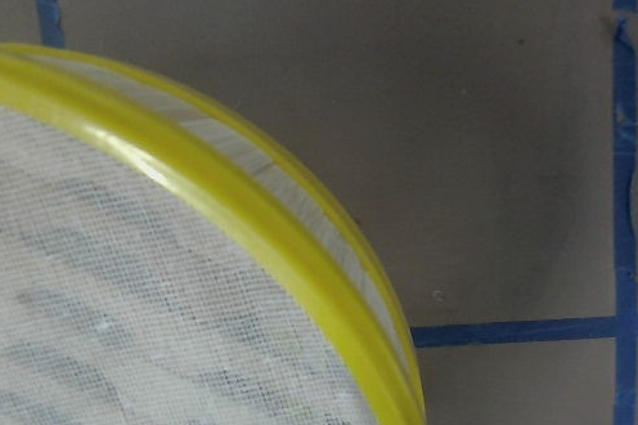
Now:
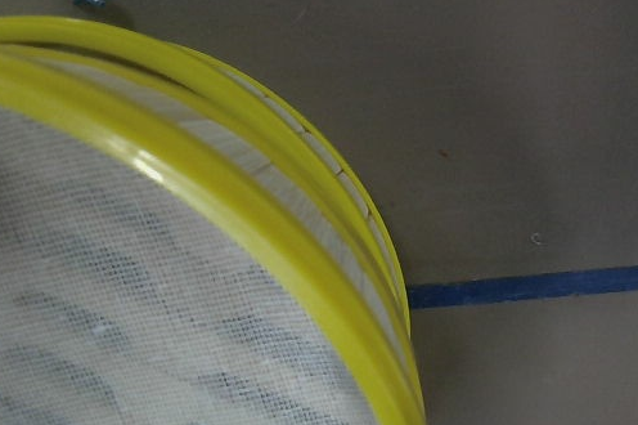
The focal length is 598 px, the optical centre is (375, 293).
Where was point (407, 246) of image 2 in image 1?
hidden
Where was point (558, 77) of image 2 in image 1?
[454, 162]
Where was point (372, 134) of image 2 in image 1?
hidden
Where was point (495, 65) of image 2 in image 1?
[401, 151]
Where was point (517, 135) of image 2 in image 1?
[421, 209]
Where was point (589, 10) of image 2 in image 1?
[479, 108]
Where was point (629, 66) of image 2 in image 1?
[514, 154]
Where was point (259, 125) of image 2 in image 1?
hidden
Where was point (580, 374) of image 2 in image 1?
[480, 413]
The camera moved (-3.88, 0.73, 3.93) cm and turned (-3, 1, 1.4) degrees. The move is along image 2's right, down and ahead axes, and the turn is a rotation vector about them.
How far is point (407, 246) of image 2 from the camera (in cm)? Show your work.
Match in image 1: hidden, so can't triangulate
Depth ≈ 23.5 cm
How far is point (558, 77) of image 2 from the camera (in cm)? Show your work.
Match in image 1: (454, 162)
Lens distortion: small
With the camera's turn undone = (454, 162) rotated by (3, -1, -1.4) degrees = (441, 127)
Disparity in x = 441 - 558 = -117 px
Pixels from centre = 441 - 375 = 66 px
Depth = (focal length * move right - pixels from centre * move ahead) / disparity = (598 * (-3.88) - 66 * 3.93) / (-117) = (-2320.24 - 259.38) / (-117) = -2579.62 / (-117) = 22.0 cm
